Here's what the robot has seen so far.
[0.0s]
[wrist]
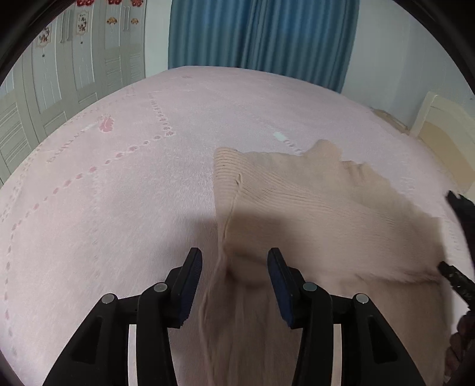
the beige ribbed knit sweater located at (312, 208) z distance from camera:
164 millimeters
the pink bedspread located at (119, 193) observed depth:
185 millimeters
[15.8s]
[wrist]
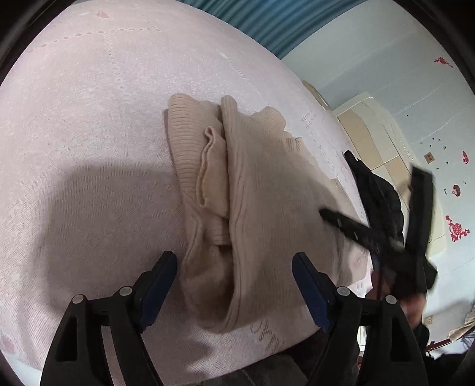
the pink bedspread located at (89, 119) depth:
106 millimeters
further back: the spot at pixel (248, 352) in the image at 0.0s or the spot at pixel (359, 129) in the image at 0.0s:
the spot at pixel (359, 129) in the image at 0.0s
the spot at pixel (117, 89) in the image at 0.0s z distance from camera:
1271 millimeters
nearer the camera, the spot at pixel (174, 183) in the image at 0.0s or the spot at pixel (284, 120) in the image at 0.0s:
the spot at pixel (174, 183) in the image at 0.0s
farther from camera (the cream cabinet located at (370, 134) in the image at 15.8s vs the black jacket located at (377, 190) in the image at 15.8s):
the cream cabinet
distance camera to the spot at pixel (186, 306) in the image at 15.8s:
105 millimeters
